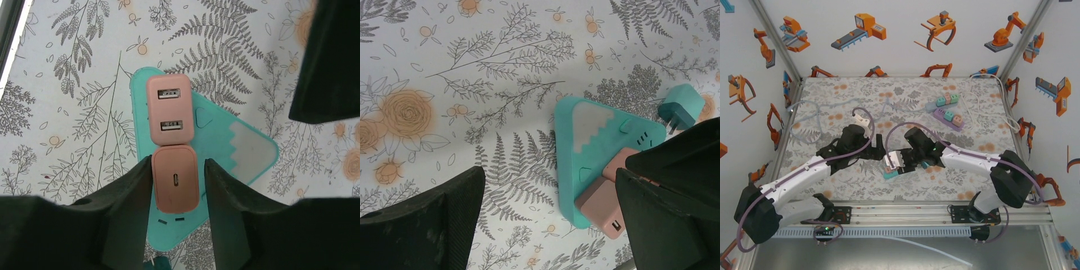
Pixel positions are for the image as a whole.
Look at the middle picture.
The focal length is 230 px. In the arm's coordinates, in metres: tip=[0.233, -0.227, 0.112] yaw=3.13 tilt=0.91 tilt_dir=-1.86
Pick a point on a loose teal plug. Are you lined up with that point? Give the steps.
Loose teal plug: pixel (680, 106)
Where the gripper would land, going straight down: (518, 159)
Gap right in the image ≈ 0.189 m
Gap up in the image ≈ 0.061 m
Image right, in the arm's axes = (cos(yaw), sin(yaw)) = (cos(3.13), sin(3.13)) = (-1.000, 0.012)
Image up, in the arm's axes = (-sin(yaw), cos(yaw)) = (-0.012, -1.000)
Move = gap right * image right + gap up * image up = 0.189 * (-1.000, 0.012) + 0.061 * (-0.012, -1.000) = (-0.190, -0.059) m
New position = tip + move = (0.233, -0.227) + (-0.190, -0.059) = (0.043, -0.286) m
Distance to move = sqrt((-0.190)^2 + (-0.059)^2) = 0.199 m
Lined up (within 0.02 m)? 0.199 >= 0.02, so no
